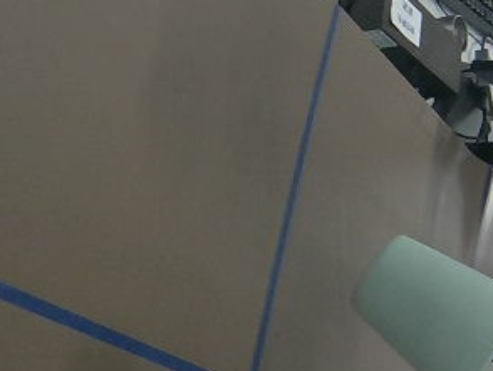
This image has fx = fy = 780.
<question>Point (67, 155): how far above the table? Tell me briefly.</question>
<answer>It's 0.0cm up.</answer>
